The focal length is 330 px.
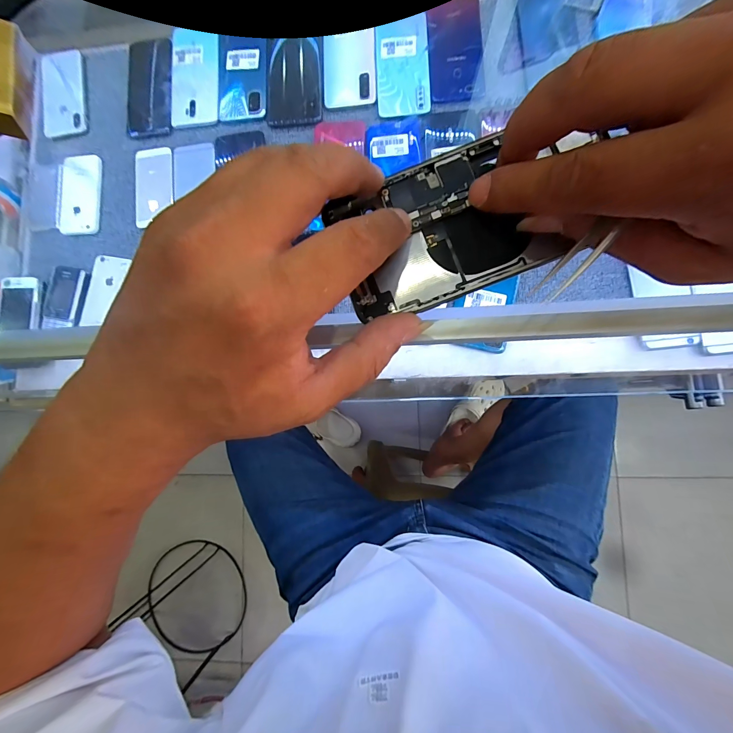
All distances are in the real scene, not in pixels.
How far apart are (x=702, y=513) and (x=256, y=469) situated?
1.29m

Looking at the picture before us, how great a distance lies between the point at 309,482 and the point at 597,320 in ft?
1.64

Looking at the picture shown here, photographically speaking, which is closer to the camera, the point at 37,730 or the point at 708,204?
the point at 708,204

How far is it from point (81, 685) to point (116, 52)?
0.78 meters

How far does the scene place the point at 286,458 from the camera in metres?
0.57

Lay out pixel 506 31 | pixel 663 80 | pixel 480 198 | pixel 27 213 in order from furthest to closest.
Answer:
pixel 27 213 → pixel 506 31 → pixel 480 198 → pixel 663 80

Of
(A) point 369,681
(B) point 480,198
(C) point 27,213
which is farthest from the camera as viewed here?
(C) point 27,213

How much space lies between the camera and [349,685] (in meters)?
0.21

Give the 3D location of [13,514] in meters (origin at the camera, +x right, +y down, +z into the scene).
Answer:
(-0.162, 0.068, 0.150)

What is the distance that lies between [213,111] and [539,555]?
803 mm

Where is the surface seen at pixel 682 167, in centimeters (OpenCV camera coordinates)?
(9.3, -5.9, 9.6)

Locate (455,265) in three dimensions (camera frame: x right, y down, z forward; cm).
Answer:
(4.4, -5.1, 16.2)

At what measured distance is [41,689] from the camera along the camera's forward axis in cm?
17.5

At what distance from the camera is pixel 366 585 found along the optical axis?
0.33m

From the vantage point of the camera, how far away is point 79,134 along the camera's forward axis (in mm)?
506

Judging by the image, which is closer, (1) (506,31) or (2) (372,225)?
(2) (372,225)

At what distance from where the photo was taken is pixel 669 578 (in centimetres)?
93.1

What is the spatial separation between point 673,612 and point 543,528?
0.87 m

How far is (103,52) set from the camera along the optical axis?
20.20 inches

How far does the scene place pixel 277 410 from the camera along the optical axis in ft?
0.43

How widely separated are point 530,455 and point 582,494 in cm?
8.3

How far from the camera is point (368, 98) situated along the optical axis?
0.46m
